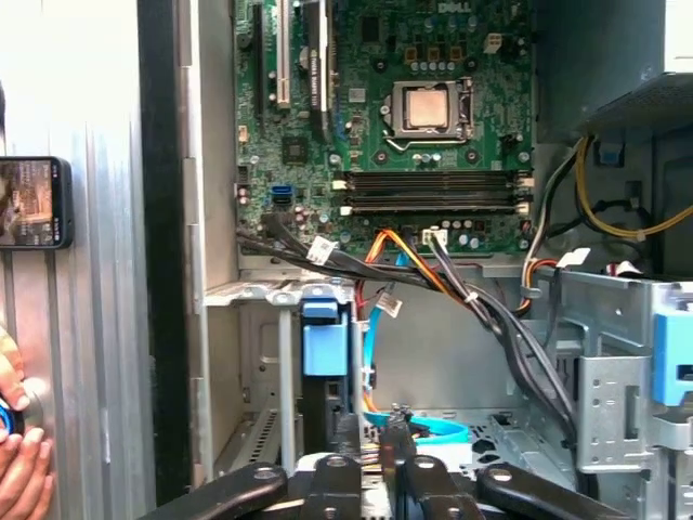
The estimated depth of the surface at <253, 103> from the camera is 351 mm.
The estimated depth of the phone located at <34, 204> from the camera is 361 mm.
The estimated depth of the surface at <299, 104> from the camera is 352 mm.
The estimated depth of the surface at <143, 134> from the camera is 198 mm.
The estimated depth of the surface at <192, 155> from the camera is 205 mm.
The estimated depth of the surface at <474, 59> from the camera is 347 mm.
